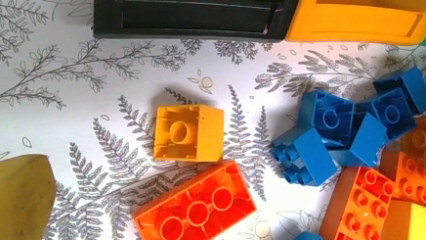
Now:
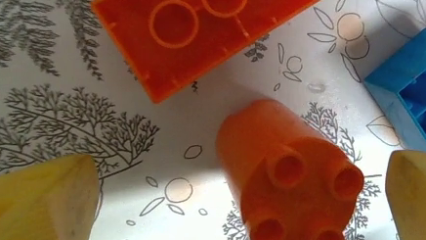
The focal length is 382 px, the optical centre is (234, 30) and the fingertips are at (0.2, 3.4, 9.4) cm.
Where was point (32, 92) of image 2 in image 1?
out of view
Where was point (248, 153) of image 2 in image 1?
out of view
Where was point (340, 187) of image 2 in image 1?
out of view
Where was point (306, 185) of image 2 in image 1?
out of view
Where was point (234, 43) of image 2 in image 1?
out of view
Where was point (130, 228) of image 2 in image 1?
out of view
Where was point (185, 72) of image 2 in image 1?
out of view
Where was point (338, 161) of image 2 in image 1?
out of view
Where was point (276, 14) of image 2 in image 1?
[222, 225]
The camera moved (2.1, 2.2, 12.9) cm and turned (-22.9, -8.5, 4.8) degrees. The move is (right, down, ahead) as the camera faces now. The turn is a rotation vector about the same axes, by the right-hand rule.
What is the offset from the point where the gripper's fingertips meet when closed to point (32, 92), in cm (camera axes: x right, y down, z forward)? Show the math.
Same point in image 1: out of view, so can't triangulate
Estimated depth: about 11.6 cm
Right of the camera = (x - centre x) * depth / focal length = (32 - 234) * 11.6 / 382 = -6.1 cm
Down from the camera = (y - centre y) * depth / focal length = (92 - 30) * 11.6 / 382 = 1.9 cm
From the fingertips = (right, down, depth) - fingertips = (-6.1, 1.9, 11.6) - (0.2, 3.4, 9.4) = (-6.3, -1.5, 2.2) cm
Between the fingers? no
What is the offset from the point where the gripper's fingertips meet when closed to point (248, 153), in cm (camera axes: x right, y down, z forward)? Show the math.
Same point in image 1: out of view, so can't triangulate
Estimated depth: about 10.0 cm
Right of the camera = (x - centre x) * depth / focal length = (248 - 234) * 10.0 / 382 = 0.4 cm
Down from the camera = (y - centre y) * depth / focal length = (153 - 30) * 10.0 / 382 = 3.2 cm
From the fingertips = (right, down, depth) - fingertips = (0.4, 3.2, 10.0) - (0.2, 3.4, 9.4) = (0.2, -0.2, 0.6) cm
Between the fingers? maybe
